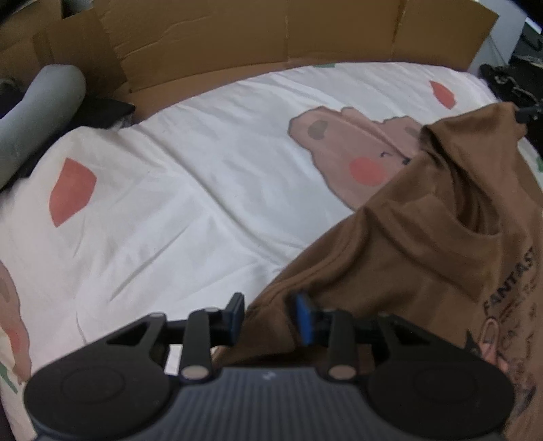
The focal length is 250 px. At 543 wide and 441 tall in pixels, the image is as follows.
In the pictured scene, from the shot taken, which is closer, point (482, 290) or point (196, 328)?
point (196, 328)

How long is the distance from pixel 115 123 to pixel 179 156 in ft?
0.506

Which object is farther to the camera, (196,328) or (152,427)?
(196,328)

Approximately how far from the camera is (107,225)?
0.205 m

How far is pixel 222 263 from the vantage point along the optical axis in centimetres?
19.4

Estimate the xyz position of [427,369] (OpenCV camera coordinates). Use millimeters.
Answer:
(41, 38, 50)

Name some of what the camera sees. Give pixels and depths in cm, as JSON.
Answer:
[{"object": "brown shirt", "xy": [424, 244], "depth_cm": 17.6}, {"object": "bed", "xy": [176, 190], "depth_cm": 22.6}]

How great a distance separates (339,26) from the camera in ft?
1.026

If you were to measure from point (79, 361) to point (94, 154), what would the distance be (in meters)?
0.255

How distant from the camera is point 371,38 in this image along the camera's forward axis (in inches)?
12.70

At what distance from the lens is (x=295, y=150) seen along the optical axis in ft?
0.811

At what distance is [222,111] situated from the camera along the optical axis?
279mm

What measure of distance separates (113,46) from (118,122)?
0.184 meters

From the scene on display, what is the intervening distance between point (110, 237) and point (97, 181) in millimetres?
68

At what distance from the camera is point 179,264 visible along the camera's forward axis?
0.642ft

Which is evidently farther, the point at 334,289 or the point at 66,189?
the point at 66,189

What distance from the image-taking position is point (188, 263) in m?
0.196

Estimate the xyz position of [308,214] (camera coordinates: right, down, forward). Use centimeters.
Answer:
(2.9, -1.2, 21.2)
